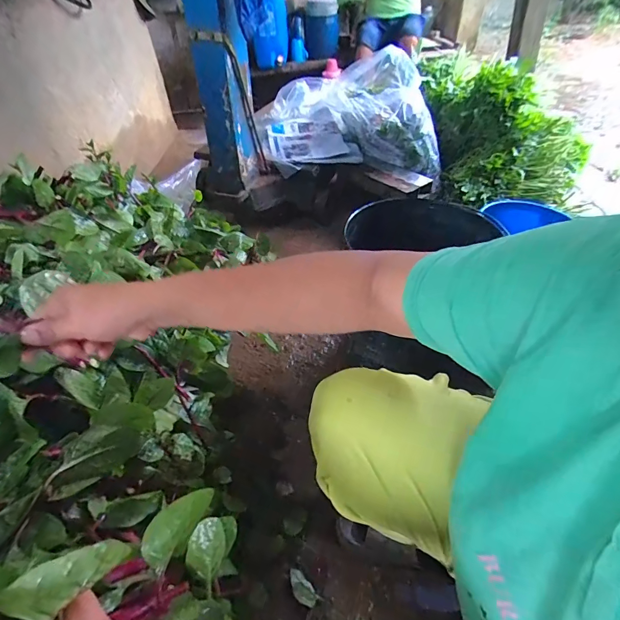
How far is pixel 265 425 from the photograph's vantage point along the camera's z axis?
0.825 metres

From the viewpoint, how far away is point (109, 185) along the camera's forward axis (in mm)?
877

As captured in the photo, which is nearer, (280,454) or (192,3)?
(280,454)

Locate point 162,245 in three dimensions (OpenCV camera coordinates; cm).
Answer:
(-29.0, -12.6, 75.0)

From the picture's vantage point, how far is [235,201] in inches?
51.02

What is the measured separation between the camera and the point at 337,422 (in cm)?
38.5

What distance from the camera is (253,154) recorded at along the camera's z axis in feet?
4.129

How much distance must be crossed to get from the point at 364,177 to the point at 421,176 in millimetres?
189

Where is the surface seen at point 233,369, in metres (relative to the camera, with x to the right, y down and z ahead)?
(-0.185, 0.144, 0.926)

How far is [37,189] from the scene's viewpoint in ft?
2.378

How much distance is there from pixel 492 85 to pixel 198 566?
58.98 inches

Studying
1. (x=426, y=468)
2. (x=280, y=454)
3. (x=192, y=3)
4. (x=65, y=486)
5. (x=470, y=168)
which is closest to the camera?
(x=426, y=468)

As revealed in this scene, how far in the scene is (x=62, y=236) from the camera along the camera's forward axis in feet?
2.213

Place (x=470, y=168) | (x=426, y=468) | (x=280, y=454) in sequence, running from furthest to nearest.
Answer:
(x=470, y=168) > (x=280, y=454) > (x=426, y=468)

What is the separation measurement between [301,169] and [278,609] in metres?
1.170

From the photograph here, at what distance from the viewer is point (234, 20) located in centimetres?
101.9

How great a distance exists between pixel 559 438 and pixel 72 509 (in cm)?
50.1

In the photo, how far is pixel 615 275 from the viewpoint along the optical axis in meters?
0.194

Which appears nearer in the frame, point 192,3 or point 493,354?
point 493,354

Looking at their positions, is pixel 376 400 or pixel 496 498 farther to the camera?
pixel 376 400

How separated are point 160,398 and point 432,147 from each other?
1.211 m

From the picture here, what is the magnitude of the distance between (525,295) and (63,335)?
0.378m

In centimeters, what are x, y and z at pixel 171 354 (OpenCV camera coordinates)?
(-22.4, 7.2, 62.0)
